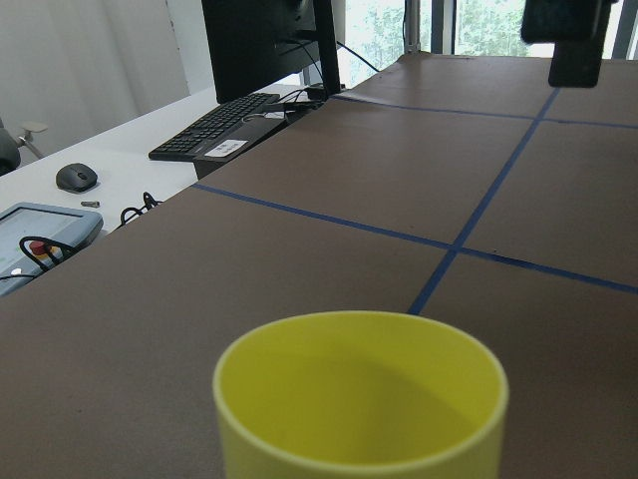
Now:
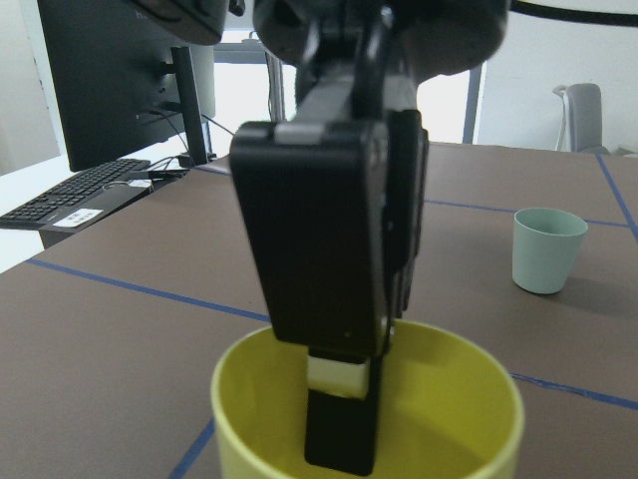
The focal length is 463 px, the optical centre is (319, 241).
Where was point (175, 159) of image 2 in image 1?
[304, 91]
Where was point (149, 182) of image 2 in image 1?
[282, 114]
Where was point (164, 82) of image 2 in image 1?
[300, 9]
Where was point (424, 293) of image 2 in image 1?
[608, 223]
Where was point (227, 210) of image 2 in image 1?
[371, 137]
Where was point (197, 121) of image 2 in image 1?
[333, 48]
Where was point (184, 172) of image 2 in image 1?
[317, 103]
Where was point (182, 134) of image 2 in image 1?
[318, 63]
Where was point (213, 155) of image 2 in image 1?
[342, 85]
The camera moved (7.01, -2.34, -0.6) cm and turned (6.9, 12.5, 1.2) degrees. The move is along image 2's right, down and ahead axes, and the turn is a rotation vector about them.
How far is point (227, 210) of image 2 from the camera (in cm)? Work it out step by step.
Match in image 1: (371, 137)
Lens distortion: small
With the camera's turn undone = (371, 137) rotated by (-6.9, -12.5, -1.2) degrees = (268, 195)
Parallax in x = 268 − 227 = 41 px
Pixels from centre = 268 − 319 = -51 px
Depth = (focal length × move right − pixels from centre × move ahead) / parallax = (463 × 7.01 − (-51) × (-0.6)) / 41 = (3245.63 − 30.6) / 41 = 3215.03 / 41 = 78.4 cm
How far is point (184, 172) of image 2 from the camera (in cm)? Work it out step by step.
Match in image 1: (317, 103)
Lens distortion: small
With the camera's turn undone = (317, 103) rotated by (-6.9, -12.5, -1.2) degrees = (213, 161)
Parallax in x = 213 − 184 = 29 px
Pixels from centre = 213 − 319 = -106 px
Depth = (focal length × move right − pixels from centre × move ahead) / parallax = (463 × 7.01 − (-106) × (-0.6)) / 29 = (3245.63 − 63.6) / 29 = 3182.03 / 29 = 109.7 cm
